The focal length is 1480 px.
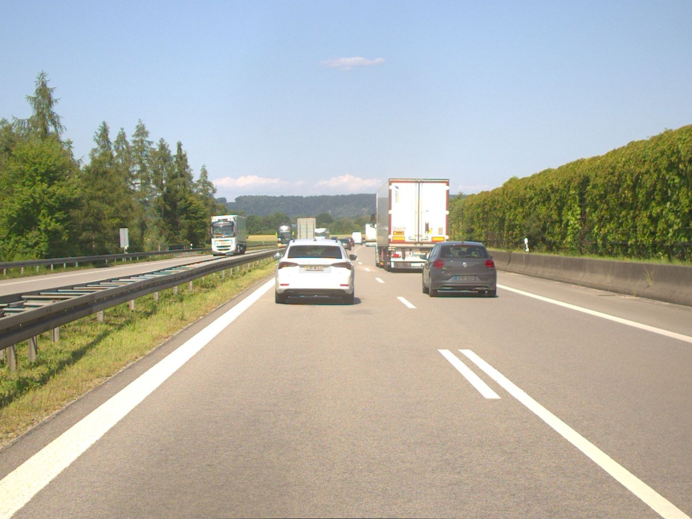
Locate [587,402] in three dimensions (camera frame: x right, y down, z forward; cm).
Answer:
(219, 129, 1347)

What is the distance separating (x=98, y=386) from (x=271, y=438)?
390 centimetres

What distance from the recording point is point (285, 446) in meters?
10.4

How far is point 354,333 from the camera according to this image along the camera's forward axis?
2252cm

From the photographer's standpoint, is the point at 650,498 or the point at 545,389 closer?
the point at 650,498

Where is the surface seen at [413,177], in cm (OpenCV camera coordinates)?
(284, -347, 6265)

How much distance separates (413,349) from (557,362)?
2.34 meters

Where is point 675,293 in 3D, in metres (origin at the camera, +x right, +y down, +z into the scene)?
(8.05, 0.81, 36.30)

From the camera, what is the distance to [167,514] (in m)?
8.05

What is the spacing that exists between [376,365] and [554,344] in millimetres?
3870

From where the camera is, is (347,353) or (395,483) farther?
(347,353)

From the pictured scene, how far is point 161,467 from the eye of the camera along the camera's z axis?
945 centimetres

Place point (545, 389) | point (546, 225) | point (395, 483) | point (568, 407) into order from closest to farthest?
point (395, 483) < point (568, 407) < point (545, 389) < point (546, 225)

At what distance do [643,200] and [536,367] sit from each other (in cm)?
3289

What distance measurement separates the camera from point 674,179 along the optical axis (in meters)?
43.7

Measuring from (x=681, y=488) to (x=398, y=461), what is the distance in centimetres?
192

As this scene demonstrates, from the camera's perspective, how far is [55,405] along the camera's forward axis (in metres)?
12.6

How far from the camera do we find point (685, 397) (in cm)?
1394

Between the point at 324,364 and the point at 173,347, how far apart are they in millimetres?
2814

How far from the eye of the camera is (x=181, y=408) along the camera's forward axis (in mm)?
12582

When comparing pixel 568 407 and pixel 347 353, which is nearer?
pixel 568 407

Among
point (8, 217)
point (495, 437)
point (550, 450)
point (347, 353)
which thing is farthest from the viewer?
point (8, 217)

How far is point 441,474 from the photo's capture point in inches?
367
